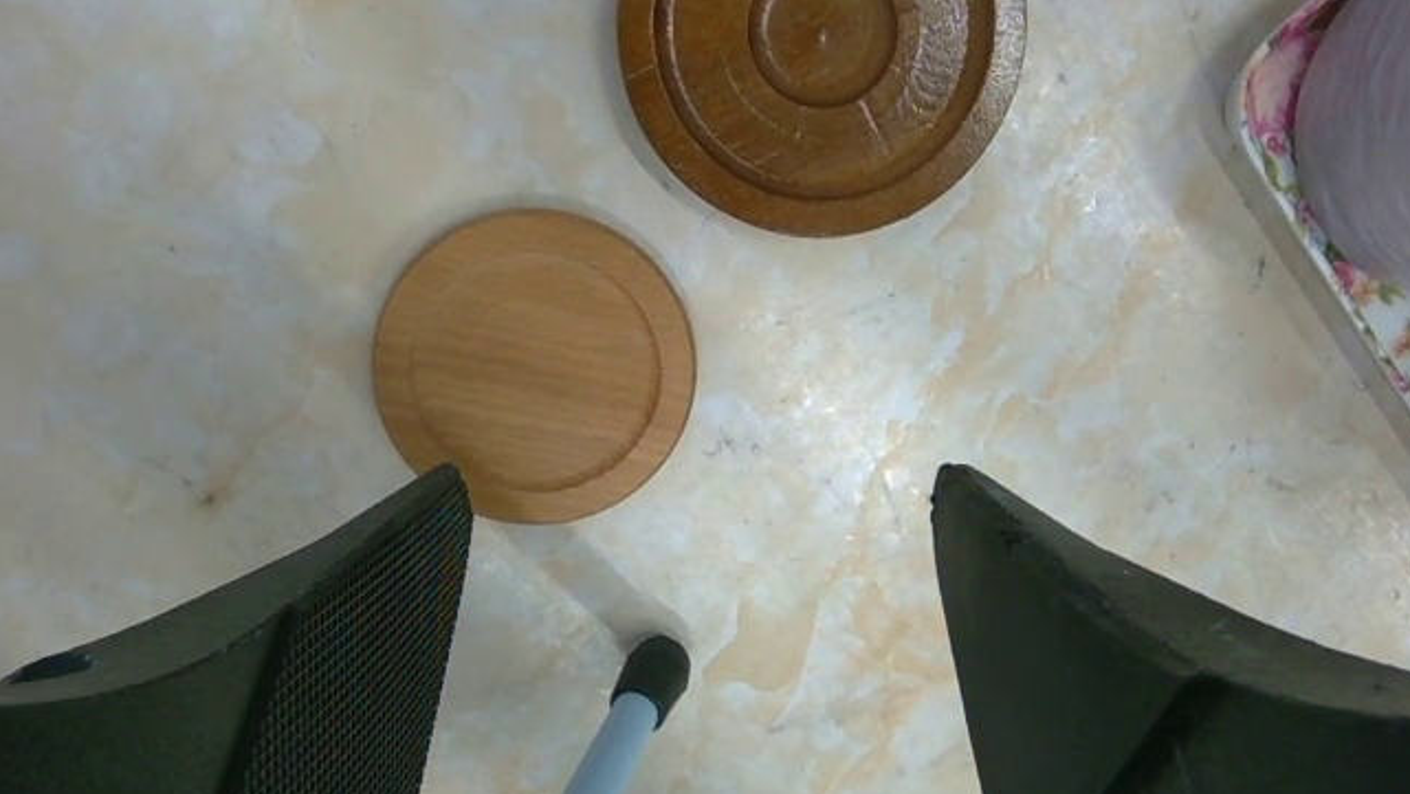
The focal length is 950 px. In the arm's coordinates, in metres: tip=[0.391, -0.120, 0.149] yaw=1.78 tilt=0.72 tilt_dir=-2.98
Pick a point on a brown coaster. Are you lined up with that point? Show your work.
Brown coaster: pixel (823, 3)
Going straight down, the gripper lands at: (680, 372)
Gap right in the picture ~ 0.039 m
Gap up in the picture ~ 0.100 m
Picture right, in the arm's axes = (cos(yaw), sin(yaw)) = (cos(1.78), sin(1.78)) = (-0.208, 0.978)
Picture up, in the arm's axes = (-sin(yaw), cos(yaw)) = (-0.978, -0.208)
Move = gap right * picture right + gap up * picture up = 0.039 * (-0.208, 0.978) + 0.100 * (-0.978, -0.208) = (-0.106, 0.017) m
Goal = tip + move = (0.391, -0.120) + (-0.106, 0.017) = (0.285, -0.103) m
Length of the move = sqrt((-0.106)**2 + 0.017**2) = 0.107 m
Lined up (within 0.02 m)? 0.107 >= 0.02, so no
